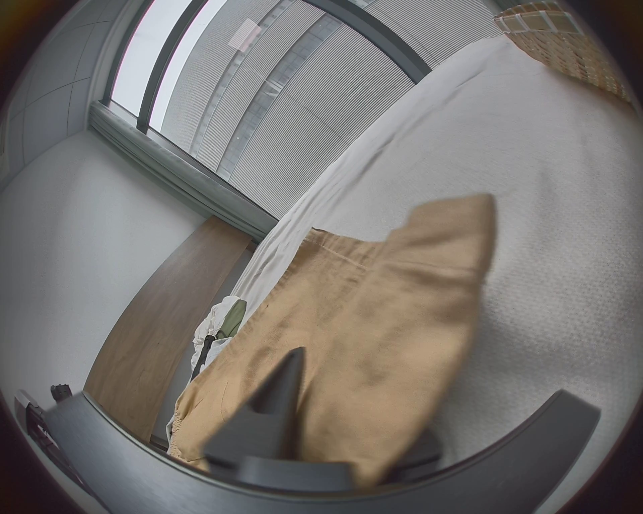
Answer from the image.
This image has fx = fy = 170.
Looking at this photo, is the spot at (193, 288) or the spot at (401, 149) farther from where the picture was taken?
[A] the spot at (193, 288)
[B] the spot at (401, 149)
[A]
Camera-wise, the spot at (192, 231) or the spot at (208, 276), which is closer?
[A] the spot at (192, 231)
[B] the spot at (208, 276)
[B]
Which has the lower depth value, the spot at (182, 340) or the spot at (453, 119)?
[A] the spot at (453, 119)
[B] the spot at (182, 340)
[A]
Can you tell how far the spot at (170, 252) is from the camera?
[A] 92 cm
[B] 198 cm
[A]
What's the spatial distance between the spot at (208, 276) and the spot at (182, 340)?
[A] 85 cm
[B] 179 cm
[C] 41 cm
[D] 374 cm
[C]
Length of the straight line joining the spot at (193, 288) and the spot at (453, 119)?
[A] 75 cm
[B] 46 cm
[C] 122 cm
[C]
